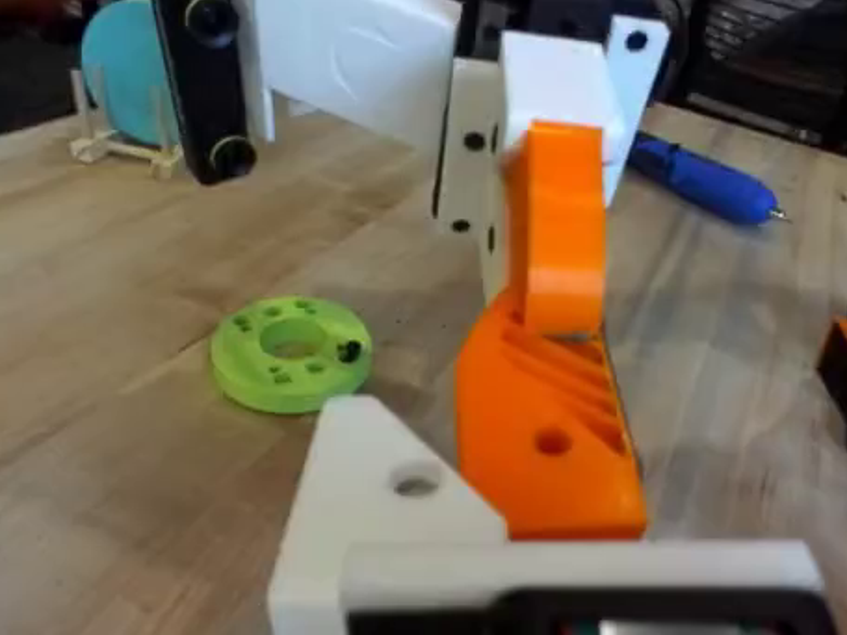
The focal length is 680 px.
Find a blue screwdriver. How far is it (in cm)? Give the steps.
Location: (708, 182)
Endpoints: (698, 205), (718, 164)
Span in pixels = sqrt((718 - 698)**2 + (205 - 164)**2) = 46 px
Actual span ~ 4.4 cm
Distance = focal length * actual span / span in pixels = 680 * 4.4 / 46 = 65.0 cm
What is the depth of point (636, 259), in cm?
57.7
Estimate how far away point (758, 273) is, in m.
0.591
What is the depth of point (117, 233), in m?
0.487
